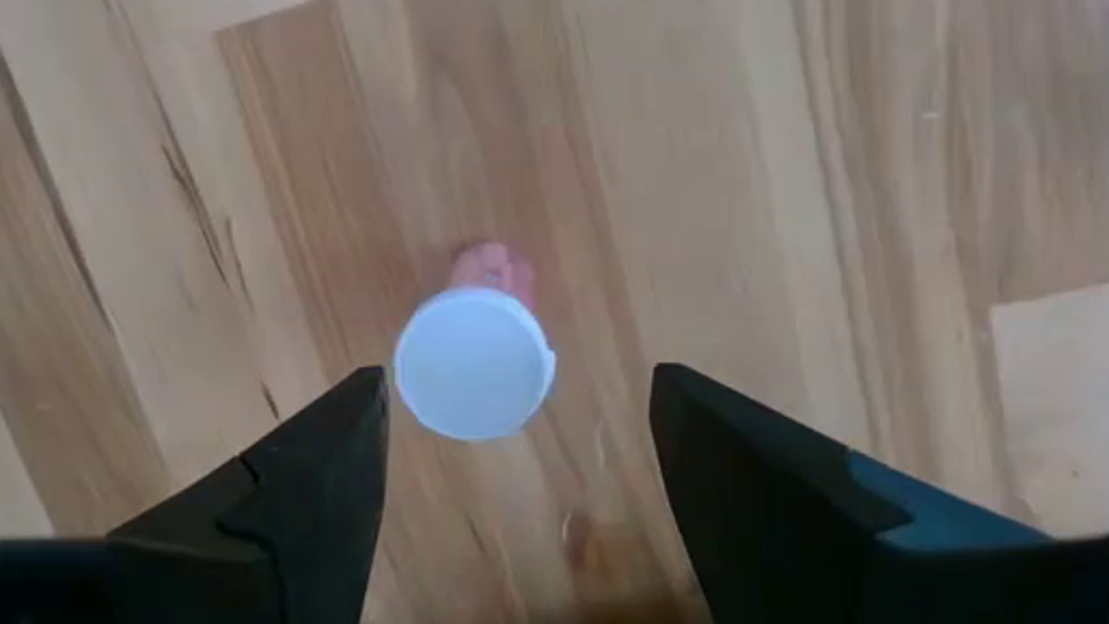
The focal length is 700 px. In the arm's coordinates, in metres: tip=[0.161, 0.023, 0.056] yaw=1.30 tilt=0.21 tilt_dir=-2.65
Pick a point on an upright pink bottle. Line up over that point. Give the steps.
Upright pink bottle: pixel (475, 363)
Going straight down, the gripper lands at: (535, 374)
Error right in the image ≈ -0.010 m
Error up in the image ≈ 0.001 m
Image right, in the arm's axes = (cos(yaw), sin(yaw)) = (cos(1.30), sin(1.30)) = (0.267, 0.964)
Image up, in the arm's axes = (-sin(yaw), cos(yaw)) = (-0.964, 0.267)
Move = error right × image right + error up × image up = -0.010 × (0.267, 0.964) + 0.001 × (-0.964, 0.267) = (-0.004, -0.009) m
Target = tip + move = (0.161, 0.023) + (-0.004, -0.009) = (0.157, 0.014) m
Distance to move = √((-0.004)² + (-0.009)²) = 0.010 m
Lined up to begin with (within 0.02 m)? 0.010 < 0.02, so yes
